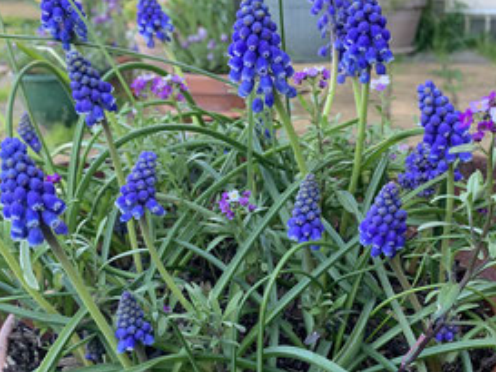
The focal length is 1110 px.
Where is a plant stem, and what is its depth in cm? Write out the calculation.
Position in the image: (120, 184)
Opposite edges: (106, 118), (140, 271)
Size in the image = √((140 − 106)² + (271 − 118)²) = 157 px
Real size ≈ 8.2 cm
Distance = focal length × real size ÷ size in the image = 1110 × 8.2 ÷ 157 = 58.0 cm
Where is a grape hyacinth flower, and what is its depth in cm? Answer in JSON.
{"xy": [258, 55], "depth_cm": 54.9}
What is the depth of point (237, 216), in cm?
61.7
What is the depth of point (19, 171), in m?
0.474
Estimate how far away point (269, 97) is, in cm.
56.1
